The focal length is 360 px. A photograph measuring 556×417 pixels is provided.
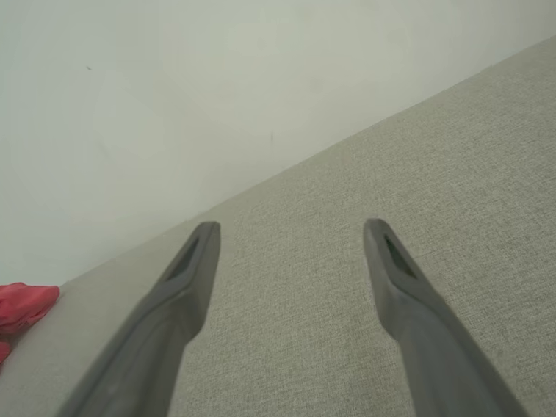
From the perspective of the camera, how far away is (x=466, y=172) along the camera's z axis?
0.862ft

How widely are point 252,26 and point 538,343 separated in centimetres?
53.3

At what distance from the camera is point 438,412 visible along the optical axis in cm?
6.1

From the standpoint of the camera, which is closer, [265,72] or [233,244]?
[233,244]

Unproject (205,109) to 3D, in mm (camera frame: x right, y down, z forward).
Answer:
(-118, -163, 611)

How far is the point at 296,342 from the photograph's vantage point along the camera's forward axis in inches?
9.13

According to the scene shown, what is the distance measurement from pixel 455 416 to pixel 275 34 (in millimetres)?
569

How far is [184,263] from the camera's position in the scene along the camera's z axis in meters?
0.10

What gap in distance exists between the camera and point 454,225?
0.759 feet

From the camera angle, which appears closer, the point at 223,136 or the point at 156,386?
the point at 156,386

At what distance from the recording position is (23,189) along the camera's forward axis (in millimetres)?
727

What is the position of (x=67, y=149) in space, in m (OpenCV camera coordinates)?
(-0.375, -0.106, 0.674)

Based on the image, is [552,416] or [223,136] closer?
[552,416]

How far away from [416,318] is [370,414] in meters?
0.13

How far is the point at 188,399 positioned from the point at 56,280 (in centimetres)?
74.2

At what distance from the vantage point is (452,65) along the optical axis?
0.54 metres

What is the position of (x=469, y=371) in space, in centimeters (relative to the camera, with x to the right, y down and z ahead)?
(3.4, 2.9, 6.1)

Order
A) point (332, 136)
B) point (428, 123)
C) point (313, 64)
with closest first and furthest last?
point (428, 123)
point (313, 64)
point (332, 136)

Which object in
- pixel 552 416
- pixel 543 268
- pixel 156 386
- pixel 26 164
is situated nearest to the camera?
pixel 156 386

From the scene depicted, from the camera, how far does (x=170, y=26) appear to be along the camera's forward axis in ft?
1.81

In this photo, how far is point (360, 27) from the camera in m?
0.53

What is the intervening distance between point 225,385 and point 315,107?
46.2 cm

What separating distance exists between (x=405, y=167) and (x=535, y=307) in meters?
0.17
